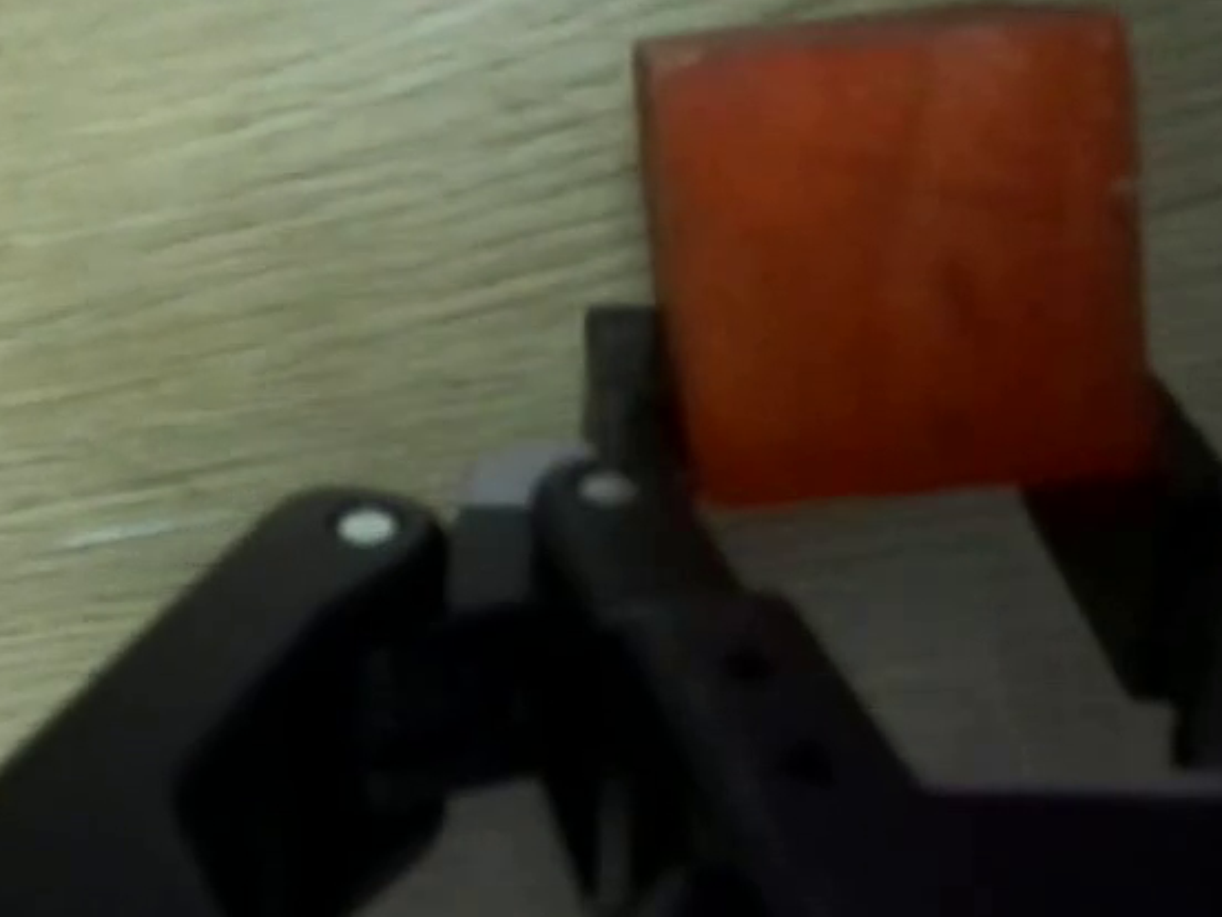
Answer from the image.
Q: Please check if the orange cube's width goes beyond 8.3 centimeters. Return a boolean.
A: False
